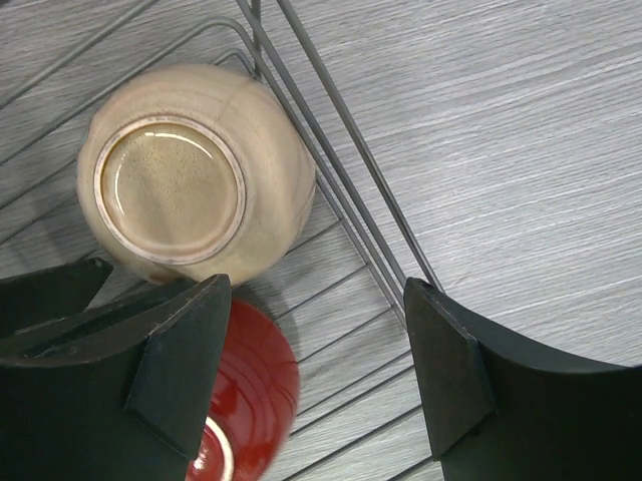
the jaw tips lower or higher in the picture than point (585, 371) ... higher
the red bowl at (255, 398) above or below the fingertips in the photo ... below
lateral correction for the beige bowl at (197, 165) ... left
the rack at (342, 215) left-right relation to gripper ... right
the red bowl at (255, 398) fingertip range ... 7.3 cm
